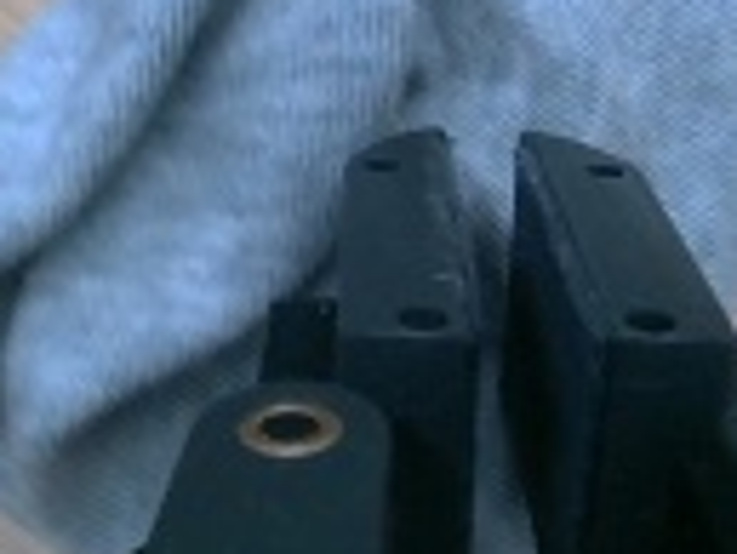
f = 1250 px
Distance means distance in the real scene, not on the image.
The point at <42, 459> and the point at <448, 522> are 3.8 cm apart.
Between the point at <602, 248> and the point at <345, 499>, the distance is 2.7 cm.
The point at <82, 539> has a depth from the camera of 10.4 cm.
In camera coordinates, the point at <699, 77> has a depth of 9.6 cm.
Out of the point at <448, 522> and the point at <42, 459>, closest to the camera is the point at <448, 522>.
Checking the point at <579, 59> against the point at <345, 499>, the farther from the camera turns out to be the point at <579, 59>.
